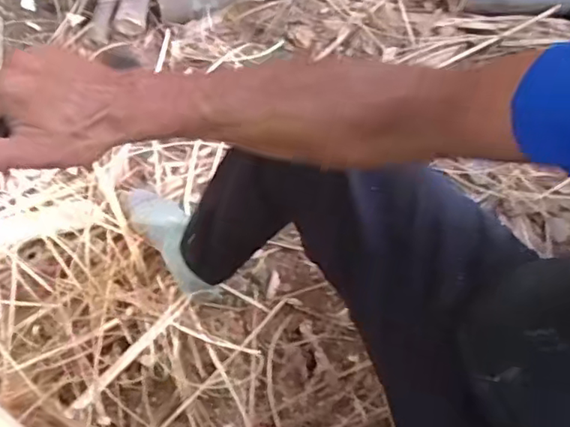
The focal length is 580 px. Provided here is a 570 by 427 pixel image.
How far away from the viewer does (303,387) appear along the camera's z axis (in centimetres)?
97.2

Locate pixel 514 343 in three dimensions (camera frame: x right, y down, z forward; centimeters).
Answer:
(16.6, 9.4, 48.4)

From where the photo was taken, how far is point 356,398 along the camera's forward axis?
981mm

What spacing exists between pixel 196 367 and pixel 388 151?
634 millimetres

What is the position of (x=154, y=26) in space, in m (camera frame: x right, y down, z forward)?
(-0.303, -0.430, 1.269)

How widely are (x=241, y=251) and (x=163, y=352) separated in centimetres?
23.4

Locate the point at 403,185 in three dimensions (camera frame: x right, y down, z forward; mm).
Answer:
(111, -31, 601)

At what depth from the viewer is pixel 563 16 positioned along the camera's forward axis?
1.348 meters

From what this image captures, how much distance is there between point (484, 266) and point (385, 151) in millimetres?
190

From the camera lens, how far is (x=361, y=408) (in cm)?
97.5

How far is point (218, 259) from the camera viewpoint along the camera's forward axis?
0.895 m

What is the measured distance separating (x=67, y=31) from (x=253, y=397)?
2.956ft

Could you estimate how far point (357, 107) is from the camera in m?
0.418

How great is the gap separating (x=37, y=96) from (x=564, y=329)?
0.406 meters

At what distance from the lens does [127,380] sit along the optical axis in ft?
3.097

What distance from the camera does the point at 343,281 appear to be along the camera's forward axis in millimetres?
606

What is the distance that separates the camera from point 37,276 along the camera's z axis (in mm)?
933
